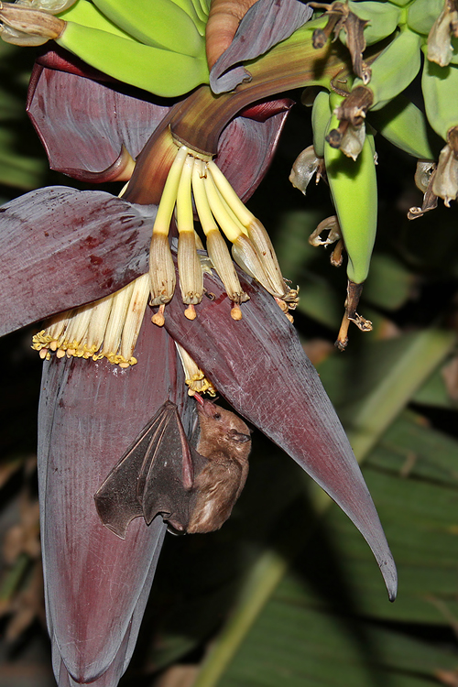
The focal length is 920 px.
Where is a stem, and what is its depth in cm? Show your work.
Position in the image: (223, 107)
Edges: (125, 191), (335, 43)
Size in the image = √((335 - 125)² + (191 - 43)²) = 257 px
True size ≈ 11.6 cm
Distance = focal length × true size / size in the image = 920 × 11.6 / 257 = 41.5 cm
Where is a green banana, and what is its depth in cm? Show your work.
Position in the image: (354, 201)
Edges: (339, 96), (363, 279)
Size in the image = √((363 - 339)² + (279 - 96)²) = 185 px
True size ≈ 8.1 cm
Distance = focal length × true size / size in the image = 920 × 8.1 / 185 = 40.3 cm
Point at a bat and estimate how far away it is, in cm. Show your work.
Position in the image: (179, 473)
Edges: (100, 517), (248, 432)
Size in the image = √((248 - 100)² + (517 - 432)²) = 171 px
True size ≈ 8.2 cm
Distance = focal length × true size / size in the image = 920 × 8.2 / 171 = 44.1 cm
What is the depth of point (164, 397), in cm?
43.6
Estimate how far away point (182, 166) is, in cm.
42.5
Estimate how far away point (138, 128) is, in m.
0.45
